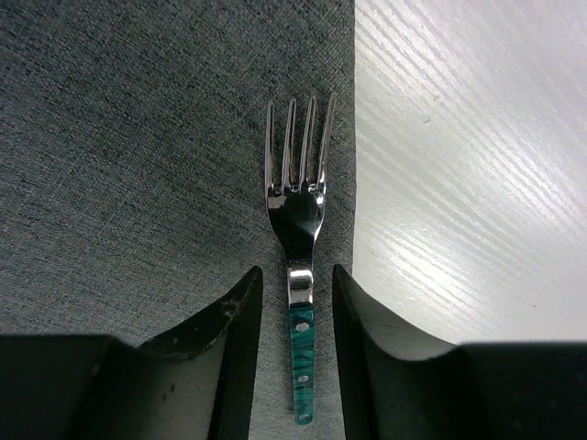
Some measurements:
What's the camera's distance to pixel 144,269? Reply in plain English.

The camera sees pixel 144,269 at a depth of 151 millimetres.

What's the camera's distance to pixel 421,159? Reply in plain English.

The camera sees pixel 421,159 at a depth of 146 millimetres.

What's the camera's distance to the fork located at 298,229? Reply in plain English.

The camera sees the fork located at 298,229 at a depth of 145 millimetres.

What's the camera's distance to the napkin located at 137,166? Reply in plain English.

The camera sees the napkin located at 137,166 at a depth of 125 millimetres.

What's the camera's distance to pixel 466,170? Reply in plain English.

The camera sees pixel 466,170 at a depth of 153 millimetres.

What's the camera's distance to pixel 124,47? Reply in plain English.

The camera sees pixel 124,47 at a depth of 104 millimetres.

